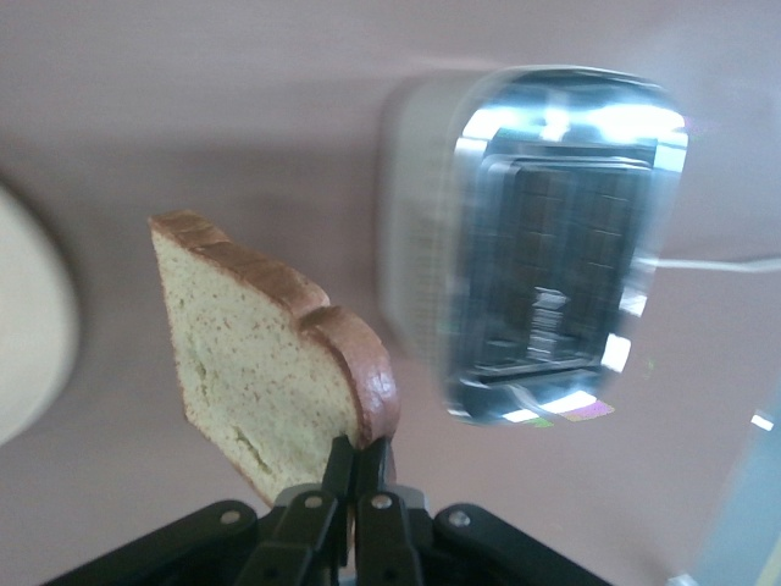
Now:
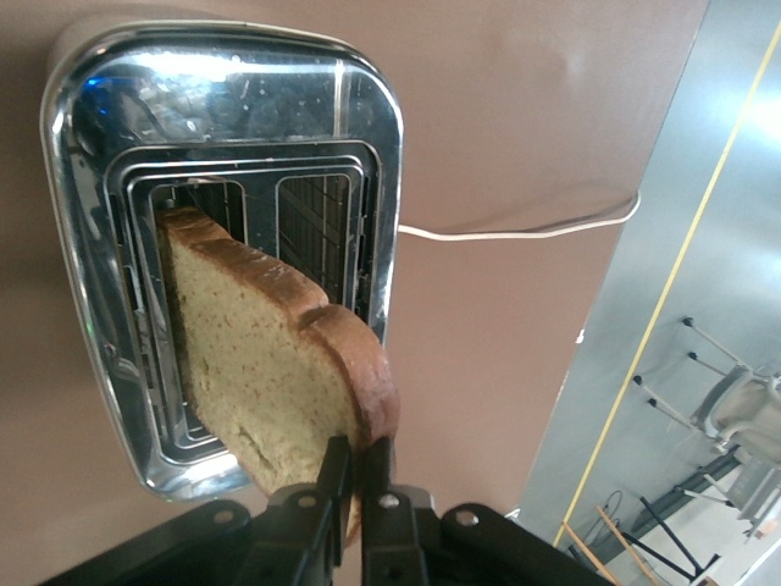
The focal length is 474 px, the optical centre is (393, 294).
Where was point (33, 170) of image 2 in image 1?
[356, 181]
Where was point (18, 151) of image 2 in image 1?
[351, 168]
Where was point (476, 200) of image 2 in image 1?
[670, 229]
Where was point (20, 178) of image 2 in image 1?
[348, 187]
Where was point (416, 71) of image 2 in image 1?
hidden
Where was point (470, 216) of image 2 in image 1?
[663, 243]
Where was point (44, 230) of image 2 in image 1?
[352, 225]
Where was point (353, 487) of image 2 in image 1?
on the gripper
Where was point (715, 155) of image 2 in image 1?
out of view
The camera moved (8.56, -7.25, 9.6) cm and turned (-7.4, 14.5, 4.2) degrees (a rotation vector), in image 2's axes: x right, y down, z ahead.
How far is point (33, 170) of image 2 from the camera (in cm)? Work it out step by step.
In image 1: (356, 181)
Lens distortion: small
With the camera's turn undone = (356, 181) rotated by (7.4, -14.5, -4.2) degrees = (214, 113)
Shift in x = 214 - 33 = 181 px
Pixels from centre = 214 - 393 = -179 px
Depth = (focal length * move right - pixels from centre * move ahead) / shift = (474 * 8.56 - (-179) * 9.6) / 181 = (4057.44 - (-1718.4)) / 181 = 5775.84 / 181 = 31.9 cm
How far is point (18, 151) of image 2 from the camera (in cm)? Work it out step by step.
In image 1: (351, 168)
Lens distortion: small
With the camera's turn undone = (351, 168) rotated by (7.4, -14.5, -4.2) degrees = (207, 98)
Shift in x = 207 - 18 = 189 px
Pixels from centre = 207 - 393 = -186 px
Depth = (focal length * move right - pixels from centre * move ahead) / shift = (474 * 8.56 - (-186) * 9.6) / 189 = (4057.44 - (-1785.6)) / 189 = 5843.04 / 189 = 30.9 cm
